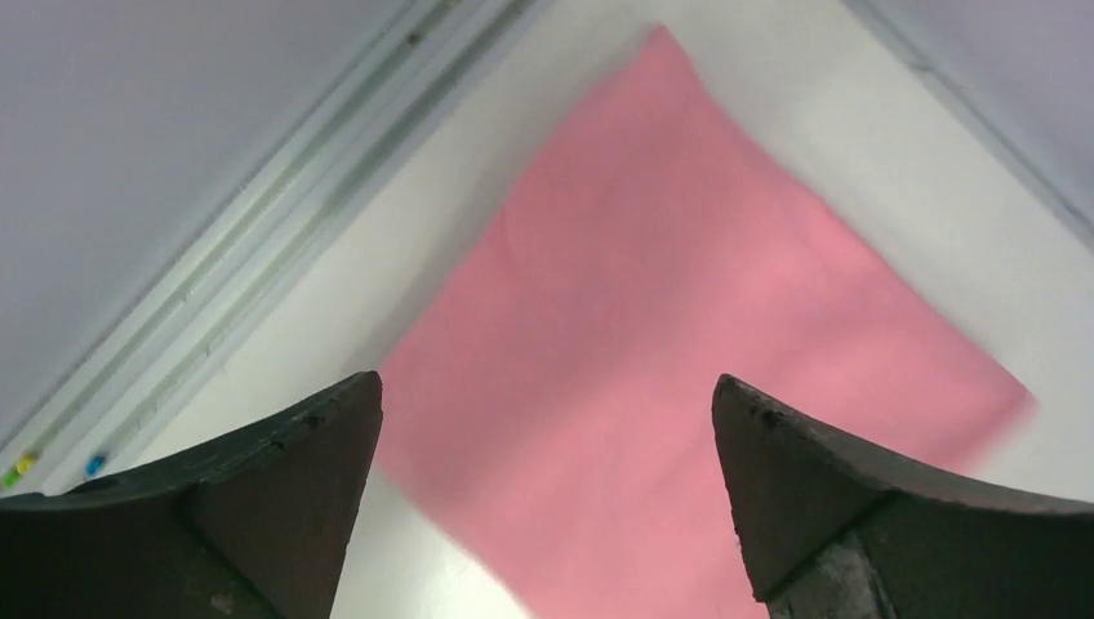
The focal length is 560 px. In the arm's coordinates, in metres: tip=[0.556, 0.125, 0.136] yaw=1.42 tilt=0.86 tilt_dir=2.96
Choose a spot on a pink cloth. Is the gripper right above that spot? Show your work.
Pink cloth: pixel (662, 271)
Spot straight below the gripper: (534, 351)
Gap right in the picture ~ 0.061 m
Gap up in the picture ~ 0.040 m
Picture right, in the arm's axes = (cos(yaw), sin(yaw)) = (cos(1.42), sin(1.42)) = (0.150, 0.989)
Picture up, in the arm's axes = (-sin(yaw), cos(yaw)) = (-0.989, 0.150)
Move = gap right * picture right + gap up * picture up = 0.061 * (0.150, 0.989) + 0.040 * (-0.989, 0.150) = (-0.030, 0.066) m
Target = tip + move = (0.556, 0.125) + (-0.030, 0.066) = (0.526, 0.191) m
Length of the move = sqrt((-0.030)**2 + 0.066**2) = 0.072 m
Lined up (within 0.02 m)? 0.072 >= 0.02, so no
